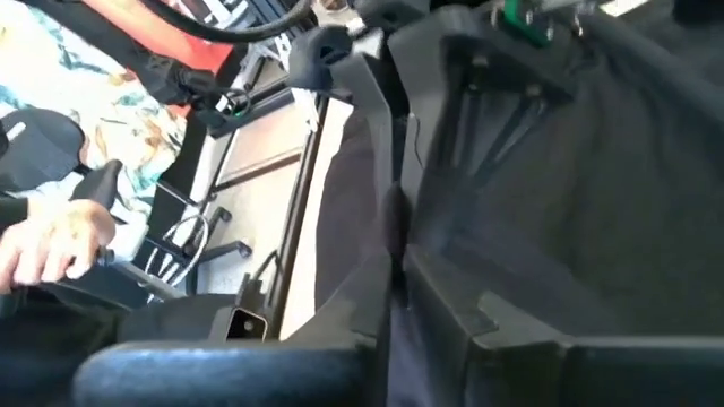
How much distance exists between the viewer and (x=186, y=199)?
2451 mm

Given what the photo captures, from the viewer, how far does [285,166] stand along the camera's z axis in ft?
6.970

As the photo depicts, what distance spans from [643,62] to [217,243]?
82.08 inches

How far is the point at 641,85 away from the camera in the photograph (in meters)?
0.284

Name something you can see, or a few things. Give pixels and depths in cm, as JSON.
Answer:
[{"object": "cloth", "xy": [391, 221], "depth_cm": 12.2}]

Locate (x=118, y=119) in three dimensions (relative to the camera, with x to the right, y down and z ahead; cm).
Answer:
(-144.8, -50.6, 216.8)

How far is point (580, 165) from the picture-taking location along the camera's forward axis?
11.06 inches

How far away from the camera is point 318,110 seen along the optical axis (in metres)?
0.579

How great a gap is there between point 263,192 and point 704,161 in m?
2.026

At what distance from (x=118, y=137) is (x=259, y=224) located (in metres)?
1.026

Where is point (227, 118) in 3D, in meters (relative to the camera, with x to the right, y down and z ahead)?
(-0.255, -0.163, 0.696)

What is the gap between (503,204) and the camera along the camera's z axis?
11.88 inches

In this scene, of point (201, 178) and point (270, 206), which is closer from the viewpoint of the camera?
point (270, 206)

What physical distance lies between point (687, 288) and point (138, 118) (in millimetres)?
2681

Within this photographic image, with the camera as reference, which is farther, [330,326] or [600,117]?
[600,117]

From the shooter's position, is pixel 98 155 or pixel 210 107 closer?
pixel 210 107

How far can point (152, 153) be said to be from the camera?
2.299m

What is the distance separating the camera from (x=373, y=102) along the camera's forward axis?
0.155 m
